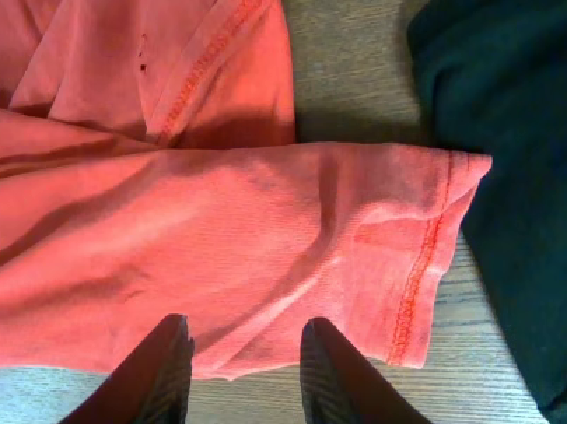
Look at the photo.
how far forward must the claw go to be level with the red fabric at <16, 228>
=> roughly 5 inches
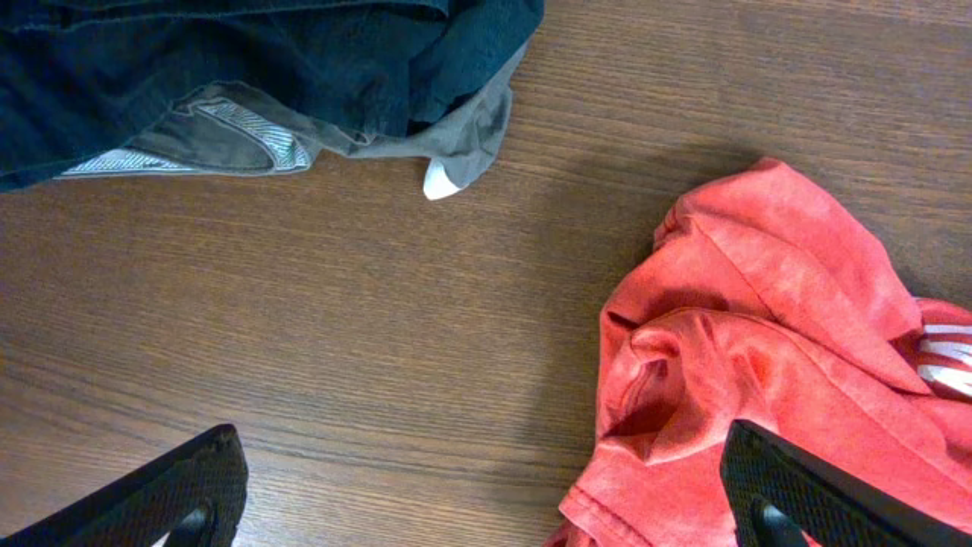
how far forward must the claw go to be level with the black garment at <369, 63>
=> roughly 5 inches
